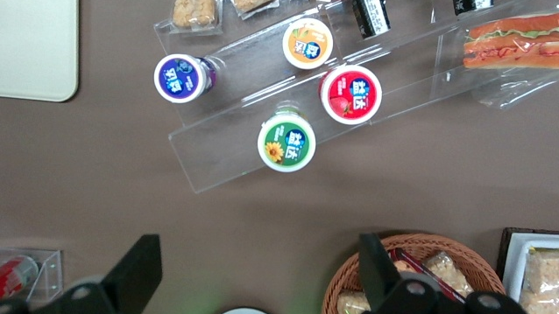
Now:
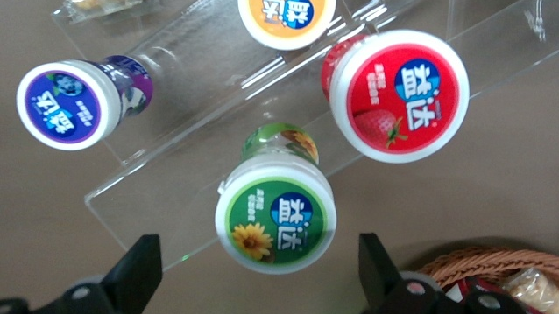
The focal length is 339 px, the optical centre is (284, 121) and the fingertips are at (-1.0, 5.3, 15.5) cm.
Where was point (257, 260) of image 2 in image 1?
[274, 161]
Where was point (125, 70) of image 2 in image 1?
[207, 65]
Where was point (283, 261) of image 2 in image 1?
[286, 164]
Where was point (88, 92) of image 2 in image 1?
[194, 72]
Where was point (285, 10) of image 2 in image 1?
[306, 48]
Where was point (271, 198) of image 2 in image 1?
[287, 131]
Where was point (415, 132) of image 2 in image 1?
[356, 110]
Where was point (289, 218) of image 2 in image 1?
[293, 142]
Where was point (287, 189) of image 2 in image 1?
[295, 127]
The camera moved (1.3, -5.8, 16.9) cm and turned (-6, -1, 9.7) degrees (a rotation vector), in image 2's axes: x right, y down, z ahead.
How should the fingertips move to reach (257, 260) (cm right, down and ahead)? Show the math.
In image 1: (274, 161)
Lens distortion: small
Corrected for the turn = (274, 161) rotated by (6, 1, -9.7) degrees = (284, 126)
Disparity in y = 126 - 260 = -134 px
Pixels from centre = 126 - 121 = 5 px
Depth = (focal length * move down - pixels from centre * move ahead) / disparity = (339 * (-5.8) - 5 * 16.9) / (-134) = (-1966.2 - 84.5) / (-134) = -2050.7 / (-134) = 15.3 cm
Right of the camera = (x - centre x) * depth / focal length = (257 - 284) * 15.3 / 339 = -1.2 cm
Down from the camera = (y - centre y) * depth / focal length = (260 - 121) * 15.3 / 339 = 6.3 cm
From the fingertips = (right, down, depth) - fingertips = (-1.2, 6.3, 15.3) - (-1.0, 5.3, 15.5) = (-0.2, 1.0, -0.2) cm
Is that point where the fingertips would close? yes
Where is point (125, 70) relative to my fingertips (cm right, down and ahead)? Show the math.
In image 1: (207, 65)
Lens distortion: small
Corrected for the turn = (207, 65) rotated by (6, 1, -9.7) degrees = (200, 42)
Disparity in x = 200 - 125 = 75 px
Pixels from centre = 200 - 284 = -84 px
Depth = (focal length * move right - pixels from centre * move ahead) / disparity = (339 * 1.3 - (-84) * 16.9) / 75 = (440.7 - (-1419.6)) / 75 = 1860.3 / 75 = 24.8 cm
Right of the camera = (x - centre x) * depth / focal length = (125 - 284) * 24.8 / 339 = -11.6 cm
Down from the camera = (y - centre y) * depth / focal length = (70 - 121) * 24.8 / 339 = -3.7 cm
From the fingertips = (right, down, depth) - fingertips = (-11.6, -3.7, 24.8) - (-1.0, 5.3, 15.5) = (-10.6, -9.0, 9.3) cm
Is that point where the fingertips would close? no
